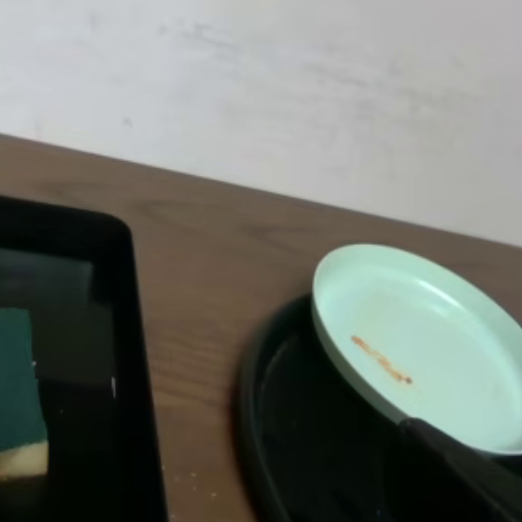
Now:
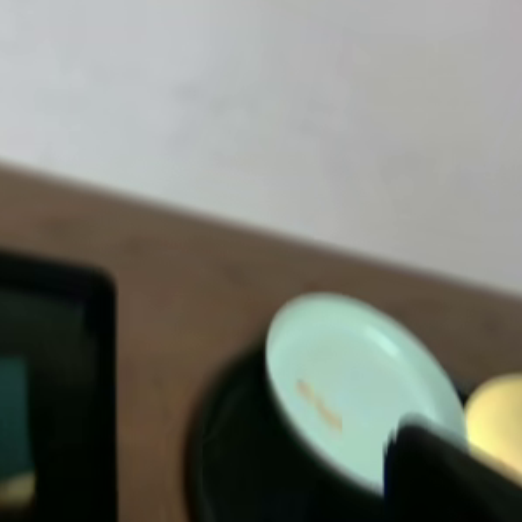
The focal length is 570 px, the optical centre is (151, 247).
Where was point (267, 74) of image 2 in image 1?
[282, 8]
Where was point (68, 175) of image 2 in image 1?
[65, 141]
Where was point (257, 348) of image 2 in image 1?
[301, 300]
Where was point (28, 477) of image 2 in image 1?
[40, 448]
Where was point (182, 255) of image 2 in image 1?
[199, 217]
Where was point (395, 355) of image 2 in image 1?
[458, 305]
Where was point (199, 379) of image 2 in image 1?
[237, 340]
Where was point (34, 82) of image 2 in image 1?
[22, 33]
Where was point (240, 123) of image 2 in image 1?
[253, 68]
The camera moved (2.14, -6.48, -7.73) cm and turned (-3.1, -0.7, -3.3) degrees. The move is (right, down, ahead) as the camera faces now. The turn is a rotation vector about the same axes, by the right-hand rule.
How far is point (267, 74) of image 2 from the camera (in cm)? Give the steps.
Same point in image 1: (282, 8)
Lens distortion: small
Without the rotation = (282, 8) rotated by (3.1, 0.7, 3.3) degrees = (307, -21)
Parallax in y = -21 − 74 = -95 px
Pixels from centre = -21 − 247 = -268 px
Depth = (focal length × move down − pixels from centre × move ahead) / parallax = (570 × (-6.48) − (-268) × (-7.73)) / (-95) = (-3693.6 − 2071.64) / (-95) = -5765.24 / (-95) = 60.7 cm
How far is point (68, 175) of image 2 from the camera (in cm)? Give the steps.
Same point in image 1: (65, 141)
Lens distortion: small
Without the rotation = (65, 141) rotated by (3.1, 0.7, 3.3) degrees = (78, 104)
Parallax in y = 104 − 175 = -71 px
Pixels from centre = 104 − 247 = -143 px
Depth = (focal length × move down − pixels from centre × move ahead) / parallax = (570 × (-6.48) − (-143) × (-7.73)) / (-71) = (-3693.6 − 1105.39) / (-71) = -4798.99 / (-71) = 67.6 cm
